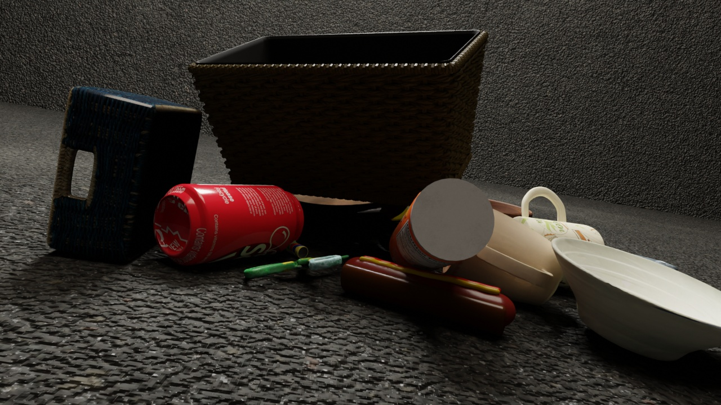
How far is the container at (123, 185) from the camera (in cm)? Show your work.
Opposite edges: (136, 94), (109, 262)
Real size ≈ 17.2 cm
Apparent size = √((136 - 109)² + (262 - 94)²) = 170 px
Focal length ≈ 520 px
Depth = focal length × real size / apparent size = 520 × 17.2 / 170 = 52.6 cm
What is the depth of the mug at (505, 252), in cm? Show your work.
Opposite edges: (445, 268), (561, 277)
Real size ≈ 11.8 cm
Apparent size = √((561 - 445)² + (277 - 268)²) = 116 px
Depth = focal length × real size / apparent size = 520 × 11.8 / 116 = 52.9 cm
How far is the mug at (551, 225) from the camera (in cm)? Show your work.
Opposite edges: (524, 196), (604, 245)
Real size ≈ 11.2 cm
Apparent size = √((604 - 524)² + (245 - 196)²) = 94 px
Depth = focal length × real size / apparent size = 520 × 11.2 / 94 = 62.0 cm
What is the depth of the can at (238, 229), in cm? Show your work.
Opposite edges: (153, 224), (303, 224)
Real size ≈ 15.0 cm
Apparent size = 303 - 153 = 150 px
Depth = focal length × real size / apparent size = 520 × 15.0 / 150 = 52.0 cm
